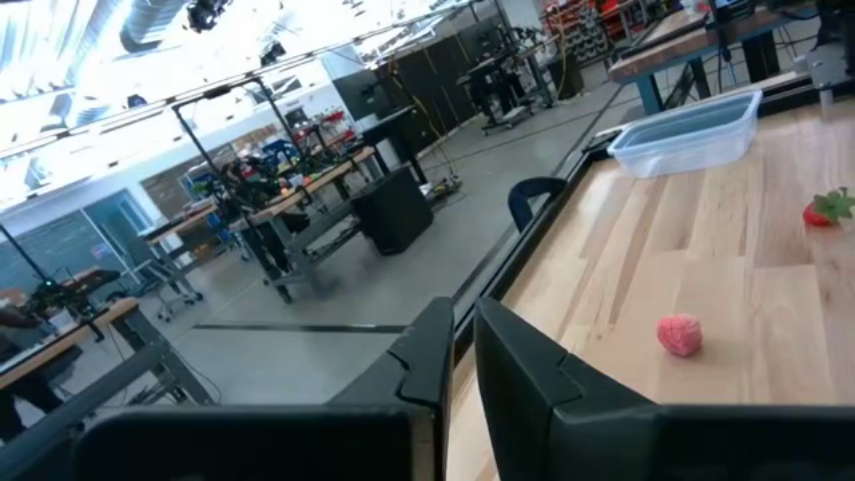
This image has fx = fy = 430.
Operator: State whether the strawberry near (830, 207) appears left or right of the gripper. Tell me briefly.
Robot: Confirmed: right.
Operator: Give me the depth of the strawberry near (830, 207). I need it in cm. Tell me briefly.
Robot: About 35 centimeters from the camera.
